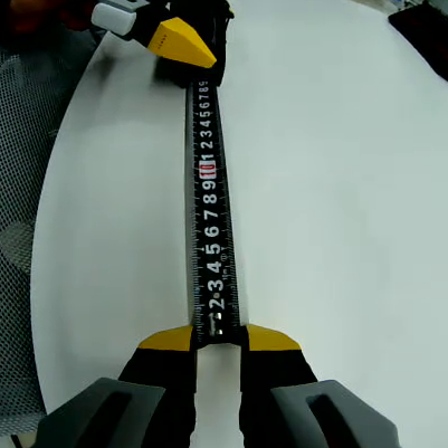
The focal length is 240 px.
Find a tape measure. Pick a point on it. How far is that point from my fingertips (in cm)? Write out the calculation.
Where the fingertips would meet: at (227, 316), depth ≈ 12.5 cm
Tape measure: at (210, 245), depth ≈ 12.2 cm
Ahead = object depth - fingertip depth = 12.2 - 12.5 = -0.3 cm
Right of the fingertips ≈ -0.9 cm
Down from the fingertips ≈ -4.3 cm
Straight-line distance = √(ahead² + right² + down²) = √((-0.3)² + (-0.9)² + (-4.3)²) = 4.4 cm
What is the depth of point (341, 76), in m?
0.202
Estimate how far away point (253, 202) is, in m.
0.152
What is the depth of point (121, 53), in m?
0.220
